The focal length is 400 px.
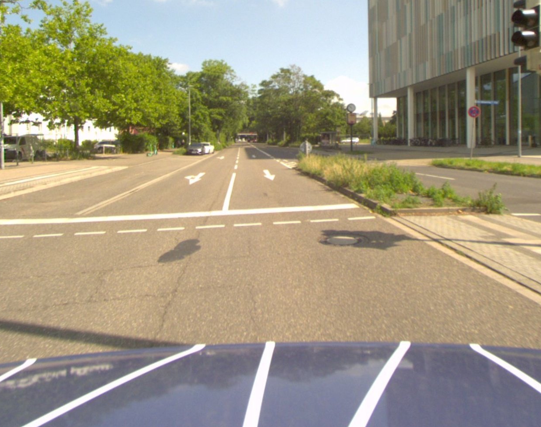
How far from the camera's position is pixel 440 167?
21.7 metres

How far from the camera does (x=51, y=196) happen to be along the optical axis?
12.8m

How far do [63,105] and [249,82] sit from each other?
45.5 m

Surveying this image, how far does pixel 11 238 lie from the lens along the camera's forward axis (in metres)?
7.72

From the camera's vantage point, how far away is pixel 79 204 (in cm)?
1130

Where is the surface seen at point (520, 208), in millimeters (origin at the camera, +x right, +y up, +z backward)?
(5780, 146, -9336)

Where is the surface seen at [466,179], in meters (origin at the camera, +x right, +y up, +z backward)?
(7.89, 1.42, -15.98)

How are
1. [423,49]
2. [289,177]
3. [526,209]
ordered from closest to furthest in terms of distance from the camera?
[526,209] < [289,177] < [423,49]

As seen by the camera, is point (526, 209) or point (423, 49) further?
point (423, 49)

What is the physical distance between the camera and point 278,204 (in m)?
10.2

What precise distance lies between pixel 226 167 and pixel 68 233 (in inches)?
639

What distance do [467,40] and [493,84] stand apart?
6719 mm

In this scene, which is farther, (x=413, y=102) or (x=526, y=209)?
(x=413, y=102)

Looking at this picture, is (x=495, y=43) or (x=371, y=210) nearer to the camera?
(x=371, y=210)

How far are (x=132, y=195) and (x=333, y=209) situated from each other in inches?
281

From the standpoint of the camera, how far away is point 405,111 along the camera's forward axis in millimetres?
64366

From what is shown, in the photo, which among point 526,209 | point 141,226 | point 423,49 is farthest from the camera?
point 423,49

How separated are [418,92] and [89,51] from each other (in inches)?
1906

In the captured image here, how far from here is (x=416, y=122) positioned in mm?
59981

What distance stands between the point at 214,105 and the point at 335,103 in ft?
80.6

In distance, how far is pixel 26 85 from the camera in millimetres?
16764

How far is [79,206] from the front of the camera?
11.1 meters

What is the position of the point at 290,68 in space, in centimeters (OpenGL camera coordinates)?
(385, 2743, -7218)
